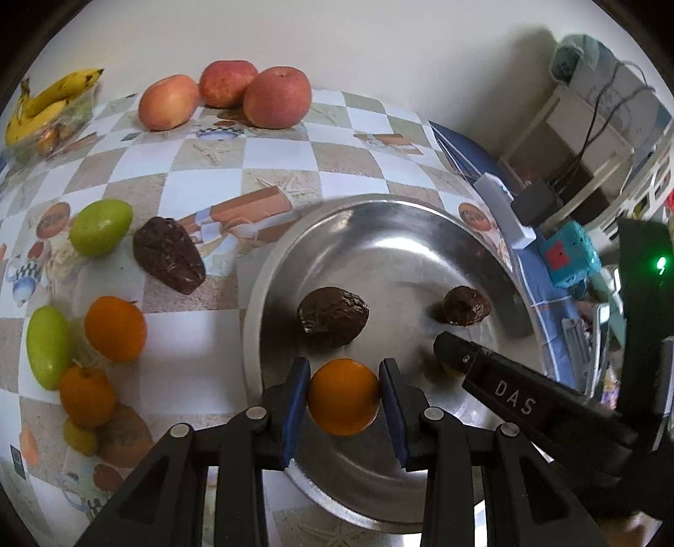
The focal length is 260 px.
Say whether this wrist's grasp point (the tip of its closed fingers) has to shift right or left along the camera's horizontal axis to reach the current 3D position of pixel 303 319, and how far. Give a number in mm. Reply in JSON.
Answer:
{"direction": "left", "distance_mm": 20}

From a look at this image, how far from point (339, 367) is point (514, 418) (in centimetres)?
7.6

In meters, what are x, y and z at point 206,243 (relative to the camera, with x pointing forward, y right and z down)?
(0.157, -0.092, -0.036)

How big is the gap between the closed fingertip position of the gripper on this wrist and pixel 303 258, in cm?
6.5

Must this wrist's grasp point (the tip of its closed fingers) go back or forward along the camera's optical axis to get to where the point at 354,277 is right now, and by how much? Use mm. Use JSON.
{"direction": "forward", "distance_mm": 51}

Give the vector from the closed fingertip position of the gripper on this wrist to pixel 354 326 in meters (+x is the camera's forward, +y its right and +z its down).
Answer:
(0.011, 0.007, -0.018)

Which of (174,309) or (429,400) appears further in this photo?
(429,400)

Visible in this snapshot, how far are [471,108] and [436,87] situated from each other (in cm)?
9.7

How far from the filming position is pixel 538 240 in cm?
33.3

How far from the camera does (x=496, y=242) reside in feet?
0.834

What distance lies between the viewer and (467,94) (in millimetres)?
341

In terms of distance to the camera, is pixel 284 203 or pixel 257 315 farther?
pixel 284 203

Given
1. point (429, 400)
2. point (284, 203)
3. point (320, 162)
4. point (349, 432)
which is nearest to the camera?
point (349, 432)

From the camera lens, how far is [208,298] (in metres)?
0.144

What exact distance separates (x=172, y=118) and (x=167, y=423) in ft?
0.910

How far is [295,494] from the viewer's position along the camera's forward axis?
0.111 m

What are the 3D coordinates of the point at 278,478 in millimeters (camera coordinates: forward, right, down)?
(113, -34, 99)

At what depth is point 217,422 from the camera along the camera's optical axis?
116 millimetres

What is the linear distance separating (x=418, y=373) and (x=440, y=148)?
0.349m

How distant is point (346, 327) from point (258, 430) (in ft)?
0.260

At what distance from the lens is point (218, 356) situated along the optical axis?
0.132 meters

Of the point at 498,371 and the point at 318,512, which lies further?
the point at 318,512

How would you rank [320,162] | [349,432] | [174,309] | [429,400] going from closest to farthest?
[349,432], [174,309], [429,400], [320,162]

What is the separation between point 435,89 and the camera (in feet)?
1.105

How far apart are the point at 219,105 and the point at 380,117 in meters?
0.227

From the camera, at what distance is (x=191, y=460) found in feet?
0.177

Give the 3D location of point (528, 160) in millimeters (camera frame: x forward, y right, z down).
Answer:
(430, 442, -323)
